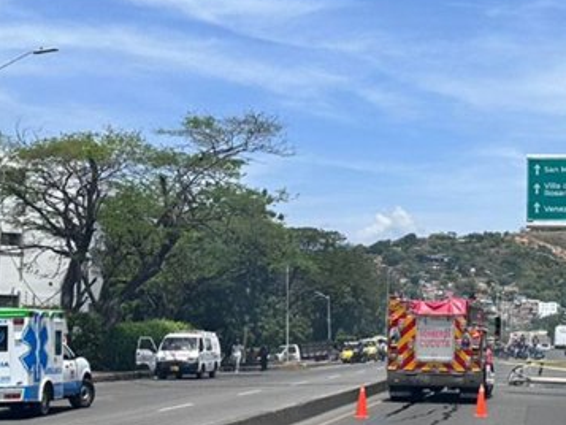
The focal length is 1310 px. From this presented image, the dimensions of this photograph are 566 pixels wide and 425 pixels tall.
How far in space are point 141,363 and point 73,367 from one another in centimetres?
3083

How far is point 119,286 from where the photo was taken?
74.1m

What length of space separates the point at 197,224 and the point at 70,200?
5941mm

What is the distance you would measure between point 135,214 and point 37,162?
4.99 m

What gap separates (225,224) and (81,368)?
31480mm

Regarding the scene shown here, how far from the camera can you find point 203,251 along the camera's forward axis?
76.1m

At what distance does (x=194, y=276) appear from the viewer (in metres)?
78.2

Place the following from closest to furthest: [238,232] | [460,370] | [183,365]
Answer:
1. [460,370]
2. [183,365]
3. [238,232]

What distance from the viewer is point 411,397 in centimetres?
3843

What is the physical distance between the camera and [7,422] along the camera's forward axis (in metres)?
28.4

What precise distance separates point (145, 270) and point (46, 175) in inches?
272

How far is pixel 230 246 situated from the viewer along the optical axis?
79.8 meters

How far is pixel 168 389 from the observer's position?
46.1 meters

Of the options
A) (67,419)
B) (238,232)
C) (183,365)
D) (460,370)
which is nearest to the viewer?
(67,419)

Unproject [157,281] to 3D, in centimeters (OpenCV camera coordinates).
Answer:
(-745, 411, 7930)

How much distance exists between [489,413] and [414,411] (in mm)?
1813

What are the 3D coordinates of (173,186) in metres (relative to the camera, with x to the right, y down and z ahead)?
(-5.14, -1.24, 62.45)

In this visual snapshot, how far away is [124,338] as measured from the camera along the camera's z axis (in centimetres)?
6431

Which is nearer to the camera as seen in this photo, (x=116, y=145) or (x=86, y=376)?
(x=86, y=376)

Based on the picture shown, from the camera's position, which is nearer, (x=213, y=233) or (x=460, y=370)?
(x=460, y=370)

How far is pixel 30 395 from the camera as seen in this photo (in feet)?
95.7

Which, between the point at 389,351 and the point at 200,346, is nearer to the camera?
the point at 389,351

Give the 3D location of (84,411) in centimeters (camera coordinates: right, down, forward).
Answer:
(-473, 476, 3200)
